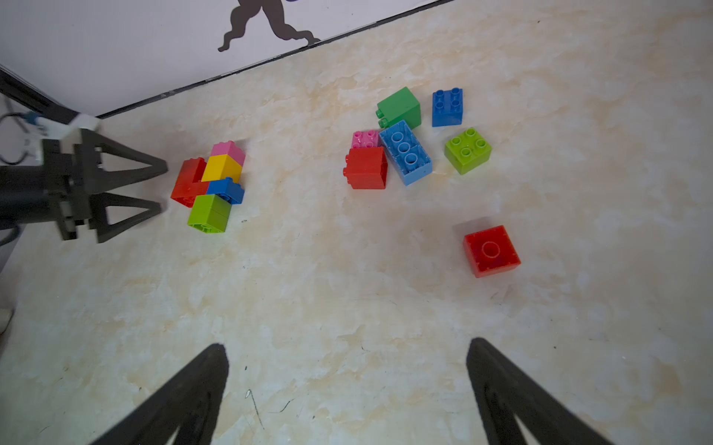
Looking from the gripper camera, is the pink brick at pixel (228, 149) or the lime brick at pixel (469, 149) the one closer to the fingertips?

the lime brick

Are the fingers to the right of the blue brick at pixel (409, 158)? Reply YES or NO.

NO

